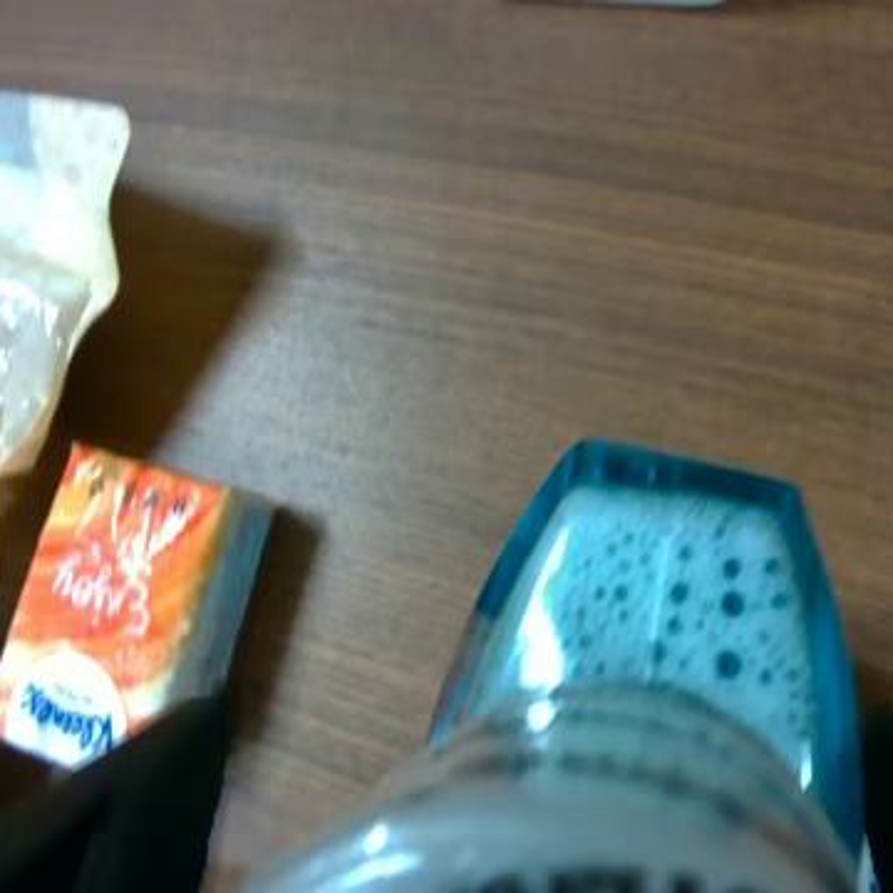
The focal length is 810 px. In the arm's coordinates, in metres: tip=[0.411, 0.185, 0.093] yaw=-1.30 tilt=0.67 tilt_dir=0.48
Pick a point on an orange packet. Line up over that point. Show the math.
Orange packet: at (155, 534)
Going straight down, the gripper lands at: (610, 683)
Error right in the image ≈ -0.107 m
Error up in the image ≈ 0.034 m
Image right, in the arm's axes = (cos(yaw), sin(yaw)) = (cos(-1.30), sin(-1.30)) = (0.267, -0.964)
Image up, in the arm's axes = (-sin(yaw), cos(yaw)) = (0.964, 0.267)
Move = error right × image right + error up × image up = -0.107 × (0.267, -0.964) + 0.034 × (0.964, 0.267) = (0.004, 0.112) m
Target = tip + move = (0.411, 0.185) + (0.004, 0.112) = (0.415, 0.297) m
Length of the move = √(0.004² + 0.112²) = 0.112 m
Lined up before the move (within 0.02 m)? 0.112 ≥ 0.02, so no
